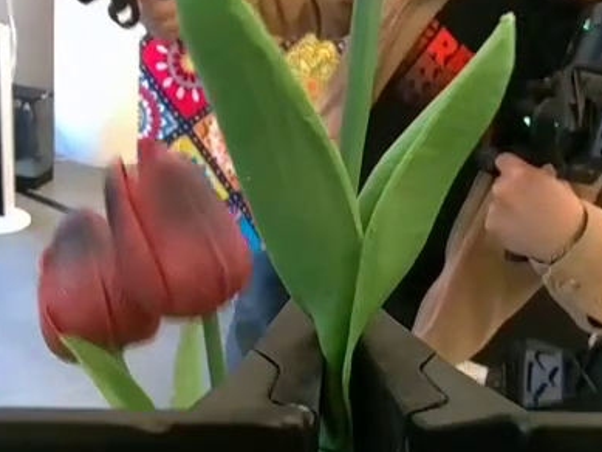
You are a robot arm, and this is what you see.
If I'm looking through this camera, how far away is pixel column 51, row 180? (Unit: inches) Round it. Somewhere near 120 in.
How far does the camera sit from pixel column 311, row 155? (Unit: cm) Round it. Somewhere near 8 cm.
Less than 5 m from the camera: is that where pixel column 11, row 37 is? Yep
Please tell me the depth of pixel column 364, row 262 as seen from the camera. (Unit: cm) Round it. 9 cm from the camera.
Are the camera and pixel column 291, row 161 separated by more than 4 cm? Yep
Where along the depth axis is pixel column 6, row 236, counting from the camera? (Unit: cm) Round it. 238 cm.
